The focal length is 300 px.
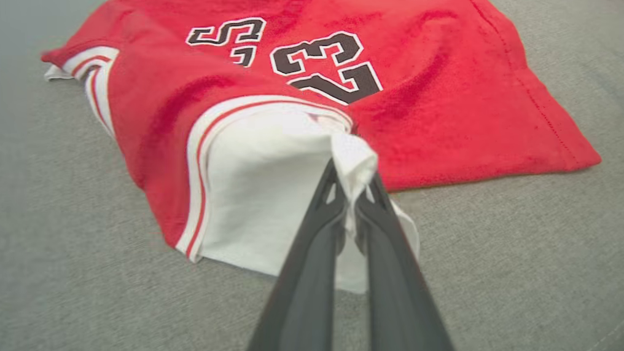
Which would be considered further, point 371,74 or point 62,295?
point 371,74

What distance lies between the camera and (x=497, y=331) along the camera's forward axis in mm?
160

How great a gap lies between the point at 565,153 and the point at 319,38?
21.6cm

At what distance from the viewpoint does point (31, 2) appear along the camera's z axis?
522 millimetres

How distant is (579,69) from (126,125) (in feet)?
1.18

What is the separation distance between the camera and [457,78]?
227 millimetres

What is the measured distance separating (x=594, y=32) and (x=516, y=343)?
30.2 centimetres

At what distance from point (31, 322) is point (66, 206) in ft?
0.22

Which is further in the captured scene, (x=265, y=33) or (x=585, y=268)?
(x=265, y=33)

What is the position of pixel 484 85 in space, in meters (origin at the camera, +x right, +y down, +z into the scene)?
(0.138, -0.071, 0.222)

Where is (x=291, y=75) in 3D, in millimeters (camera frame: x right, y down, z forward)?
(-16, -81, 243)

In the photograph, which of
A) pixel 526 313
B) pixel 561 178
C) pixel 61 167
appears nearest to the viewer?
pixel 526 313

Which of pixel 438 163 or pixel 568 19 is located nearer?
pixel 438 163

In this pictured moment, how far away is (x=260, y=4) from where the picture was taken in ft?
0.91

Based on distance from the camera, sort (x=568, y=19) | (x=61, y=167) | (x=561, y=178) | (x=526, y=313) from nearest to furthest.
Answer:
(x=526, y=313), (x=561, y=178), (x=61, y=167), (x=568, y=19)

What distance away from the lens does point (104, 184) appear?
8.30 inches

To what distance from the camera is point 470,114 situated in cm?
21.1

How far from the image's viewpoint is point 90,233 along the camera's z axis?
19.5 centimetres

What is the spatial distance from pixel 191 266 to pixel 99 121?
0.480ft

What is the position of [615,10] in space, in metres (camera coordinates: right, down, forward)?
(0.328, -0.178, 0.269)

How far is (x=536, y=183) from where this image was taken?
18.7 centimetres

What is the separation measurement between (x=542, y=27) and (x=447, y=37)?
0.11 meters

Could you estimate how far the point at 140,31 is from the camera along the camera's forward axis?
24.7cm
